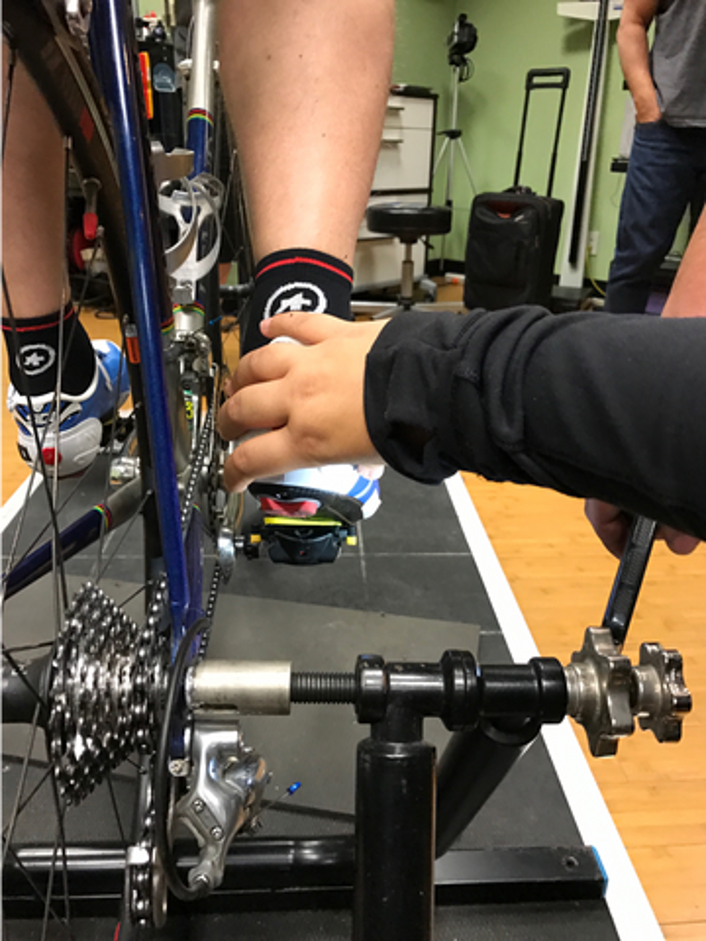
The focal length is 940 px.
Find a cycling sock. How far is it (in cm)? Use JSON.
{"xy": [297, 289], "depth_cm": 85.9}
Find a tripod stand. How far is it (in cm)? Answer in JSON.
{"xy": [453, 140], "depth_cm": 430.5}
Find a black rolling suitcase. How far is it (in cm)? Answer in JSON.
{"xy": [516, 228], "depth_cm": 305.4}
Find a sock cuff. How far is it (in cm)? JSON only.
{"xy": [302, 259], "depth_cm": 86.9}
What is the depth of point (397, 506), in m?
1.91
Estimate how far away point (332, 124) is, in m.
0.91
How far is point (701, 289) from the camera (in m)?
0.83
